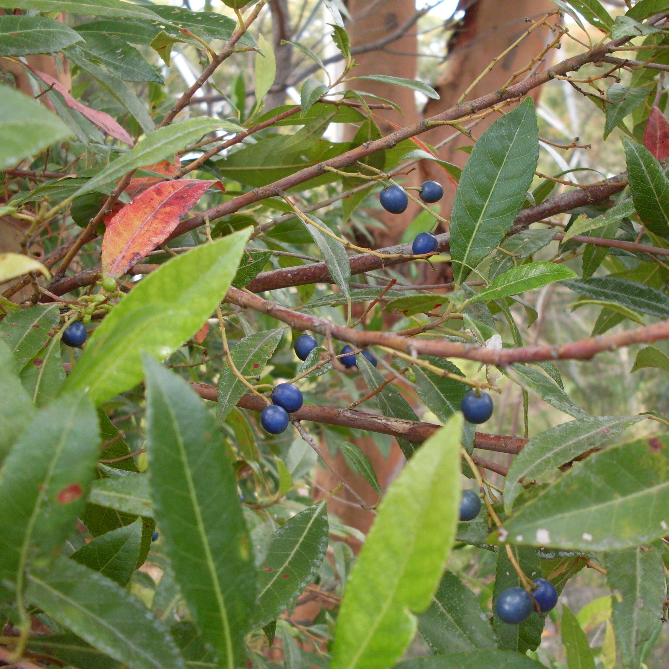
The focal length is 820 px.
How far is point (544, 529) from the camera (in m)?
0.186
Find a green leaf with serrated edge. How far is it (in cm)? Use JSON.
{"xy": [642, 489], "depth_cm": 19.6}
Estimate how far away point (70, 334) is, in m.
0.275
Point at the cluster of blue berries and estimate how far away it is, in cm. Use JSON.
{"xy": [525, 601], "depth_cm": 23.6}
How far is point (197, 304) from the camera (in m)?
0.185
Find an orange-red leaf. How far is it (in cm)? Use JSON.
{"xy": [147, 222], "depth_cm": 25.9}
